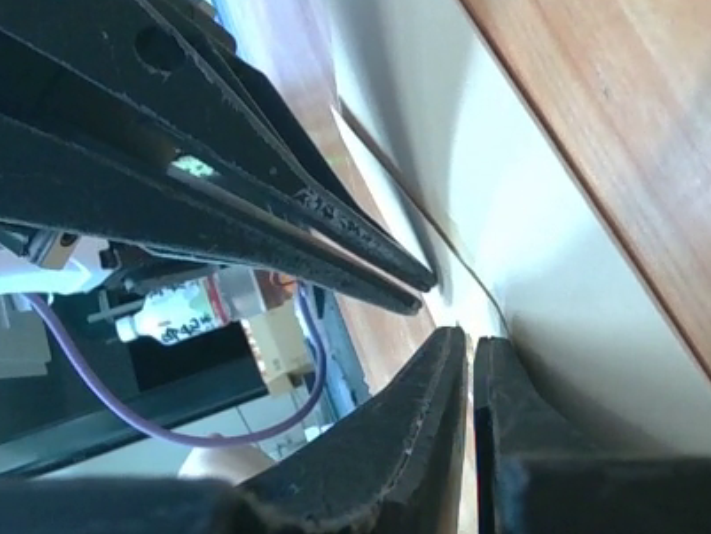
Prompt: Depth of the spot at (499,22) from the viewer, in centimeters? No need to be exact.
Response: 10 cm

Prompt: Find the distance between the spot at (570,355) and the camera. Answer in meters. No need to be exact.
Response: 0.11 m

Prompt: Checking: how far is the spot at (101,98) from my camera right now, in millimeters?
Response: 154 mm

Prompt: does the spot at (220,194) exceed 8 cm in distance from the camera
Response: Yes

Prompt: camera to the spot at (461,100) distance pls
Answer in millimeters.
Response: 127 mm

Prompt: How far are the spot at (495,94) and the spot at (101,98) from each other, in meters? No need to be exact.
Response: 0.08 m

